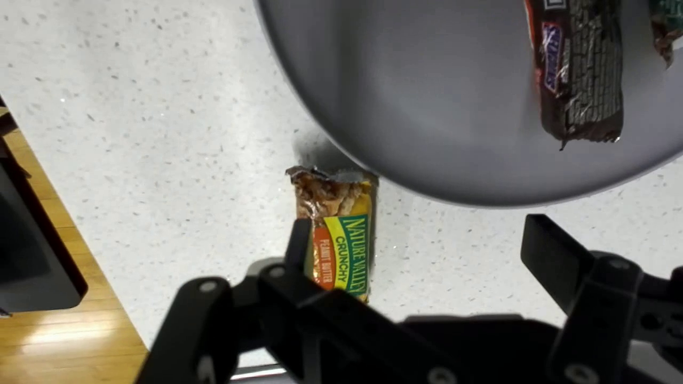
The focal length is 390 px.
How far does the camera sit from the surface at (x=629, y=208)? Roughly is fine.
25 centimetres
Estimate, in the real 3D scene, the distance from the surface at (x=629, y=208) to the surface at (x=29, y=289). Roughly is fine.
52 centimetres
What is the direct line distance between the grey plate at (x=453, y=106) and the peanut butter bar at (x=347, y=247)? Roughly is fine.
10 centimetres
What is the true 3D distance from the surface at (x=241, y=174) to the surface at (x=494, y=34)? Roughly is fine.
15 centimetres
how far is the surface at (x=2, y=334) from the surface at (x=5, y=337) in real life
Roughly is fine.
2 centimetres
